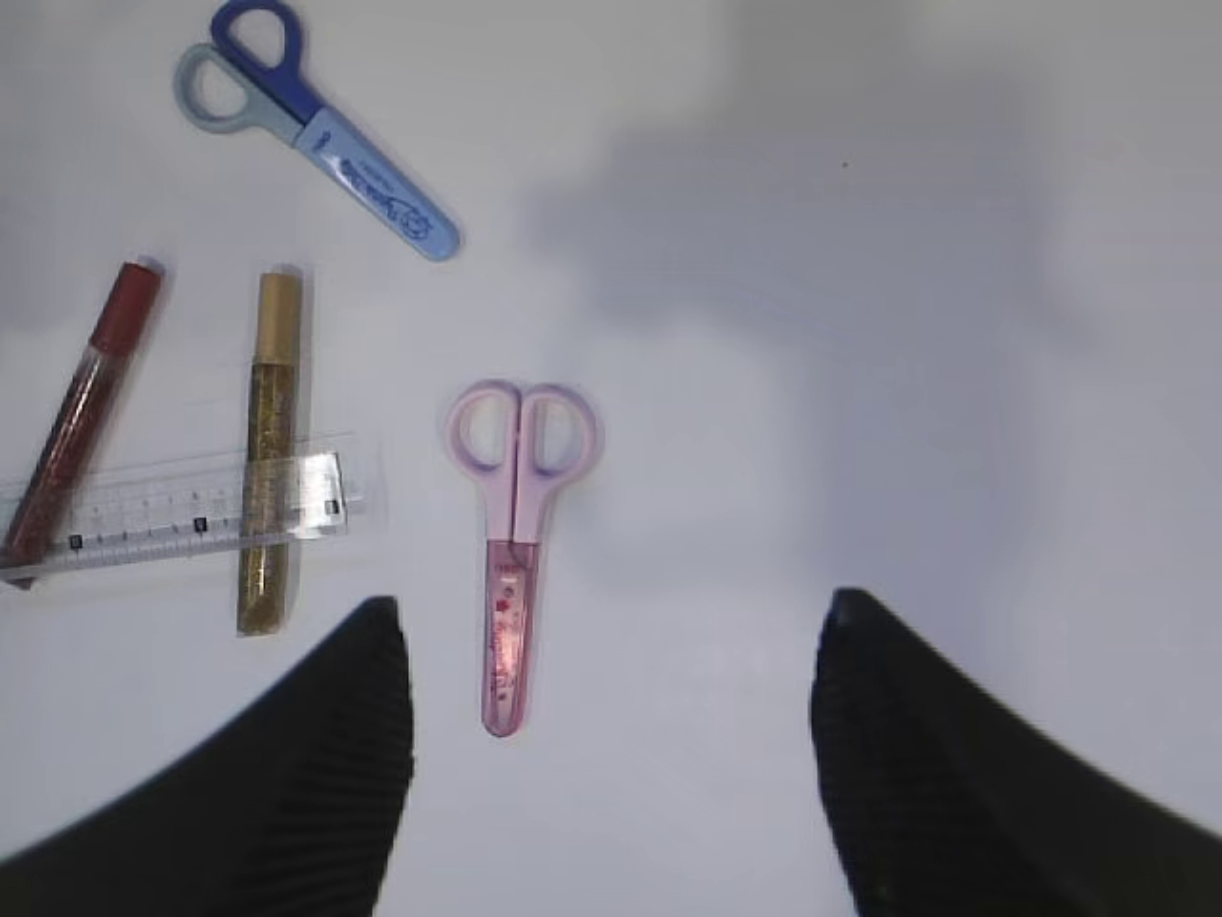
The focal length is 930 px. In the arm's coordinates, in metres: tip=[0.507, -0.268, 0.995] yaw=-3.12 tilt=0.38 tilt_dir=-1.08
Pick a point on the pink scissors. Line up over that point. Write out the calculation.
Pink scissors: pixel (512, 537)
Where the gripper would land: (700, 442)
Offset right in the image: about -0.066 m
Offset up in the image: about -0.034 m
Image right, in the arm's axes = (cos(yaw), sin(yaw)) = (cos(-3.12), sin(-3.12)) = (-1.000, -0.022)
Image up, in the arm's axes = (-sin(yaw), cos(yaw)) = (0.022, -1.000)
Move = offset right * image right + offset up * image up = -0.066 * (-1.000, -0.022) + (-0.034) * (0.022, -1.000) = (0.065, 0.035) m
Goal = tip + move = (0.507, -0.268) + (0.065, 0.035) = (0.572, -0.233) m
Length of the move = sqrt(0.065^2 + 0.035^2) = 0.074 m
Lined up before the move (within 0.02 m)? 0.074 >= 0.02, so no
